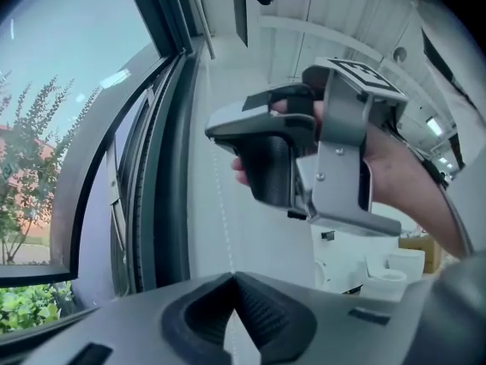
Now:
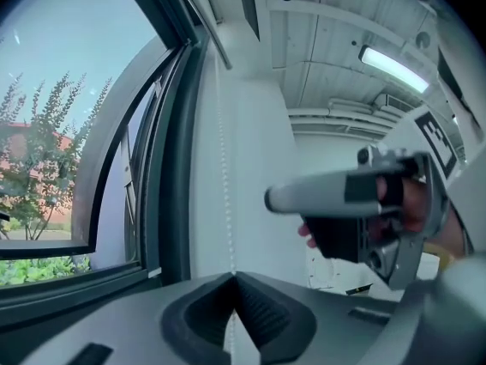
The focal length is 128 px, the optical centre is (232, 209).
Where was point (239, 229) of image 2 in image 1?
[246, 249]
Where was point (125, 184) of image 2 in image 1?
[111, 201]
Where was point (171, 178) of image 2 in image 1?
[166, 195]
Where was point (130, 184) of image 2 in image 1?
[118, 201]
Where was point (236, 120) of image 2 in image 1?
hidden
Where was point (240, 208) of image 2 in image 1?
[246, 226]
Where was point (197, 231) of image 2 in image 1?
[198, 254]
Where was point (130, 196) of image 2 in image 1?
[118, 215]
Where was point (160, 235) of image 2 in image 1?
[156, 262]
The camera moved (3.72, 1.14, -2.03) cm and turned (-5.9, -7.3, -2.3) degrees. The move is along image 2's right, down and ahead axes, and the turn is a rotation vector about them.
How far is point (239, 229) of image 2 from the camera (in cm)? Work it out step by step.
Match in image 1: (246, 249)
Lens distortion: small
Without the rotation = (246, 249) rotated by (5.9, 7.3, 2.3) degrees = (261, 236)
Shift in x = 261 - 239 = 22 px
Pixels from centre = 261 - 232 = 29 px
Depth = (focal length * move right - pixels from centre * move ahead) / shift = (128 * 3.72 - 29 * (-2.03)) / 22 = (476.16 - (-58.87)) / 22 = 535.03 / 22 = 24.3 cm
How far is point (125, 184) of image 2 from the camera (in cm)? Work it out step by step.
Match in image 1: (111, 201)
Lens distortion: too large to triangulate
Estimated depth ~ 23.4 cm
